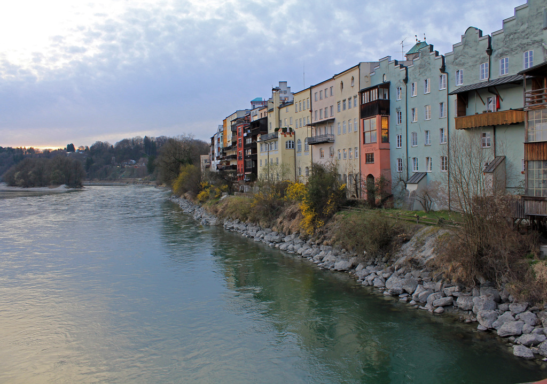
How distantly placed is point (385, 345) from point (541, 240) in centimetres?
865

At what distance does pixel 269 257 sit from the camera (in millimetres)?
26766

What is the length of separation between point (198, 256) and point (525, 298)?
1996cm

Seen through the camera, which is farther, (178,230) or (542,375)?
(178,230)

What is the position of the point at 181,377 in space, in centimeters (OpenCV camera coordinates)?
(-283, 571, 1180)

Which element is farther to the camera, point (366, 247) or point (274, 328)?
point (366, 247)

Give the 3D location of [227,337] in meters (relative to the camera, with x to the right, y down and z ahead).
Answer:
(-1.74, 5.45, 14.37)

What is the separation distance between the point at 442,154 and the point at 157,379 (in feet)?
74.4

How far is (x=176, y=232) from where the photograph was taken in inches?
1484

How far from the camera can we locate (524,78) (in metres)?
17.5

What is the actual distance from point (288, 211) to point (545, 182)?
20434 millimetres

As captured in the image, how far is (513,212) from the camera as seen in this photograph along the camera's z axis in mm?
16703

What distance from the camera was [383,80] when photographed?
32.3 meters

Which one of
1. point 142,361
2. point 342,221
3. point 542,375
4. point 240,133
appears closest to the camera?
point 542,375

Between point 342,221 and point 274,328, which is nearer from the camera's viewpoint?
point 274,328

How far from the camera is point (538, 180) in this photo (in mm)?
16531

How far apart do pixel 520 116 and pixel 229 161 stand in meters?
60.4

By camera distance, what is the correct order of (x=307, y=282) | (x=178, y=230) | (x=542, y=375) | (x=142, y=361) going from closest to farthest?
(x=542, y=375) < (x=142, y=361) < (x=307, y=282) < (x=178, y=230)

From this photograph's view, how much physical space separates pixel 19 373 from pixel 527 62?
1037 inches

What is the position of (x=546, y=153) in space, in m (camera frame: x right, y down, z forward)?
(11.54, -1.62, 16.19)

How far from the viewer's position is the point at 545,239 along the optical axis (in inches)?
642

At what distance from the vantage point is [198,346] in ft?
44.9

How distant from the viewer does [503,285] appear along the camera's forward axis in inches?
589
